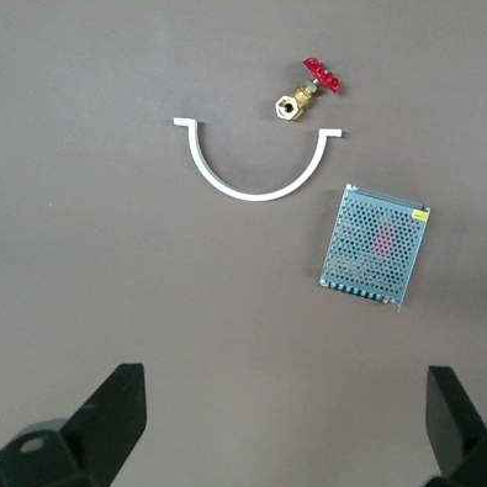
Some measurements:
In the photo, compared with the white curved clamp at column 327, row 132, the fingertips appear lower.
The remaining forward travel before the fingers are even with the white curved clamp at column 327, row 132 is 16.0 inches.
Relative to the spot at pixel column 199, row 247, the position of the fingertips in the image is lower.
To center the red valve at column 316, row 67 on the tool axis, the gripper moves 0.4 inches right and 7.4 inches up.
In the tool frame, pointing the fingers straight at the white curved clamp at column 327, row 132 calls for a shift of 0.9 inches right and 4.7 inches up.
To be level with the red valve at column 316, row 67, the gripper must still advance 15.1 inches.
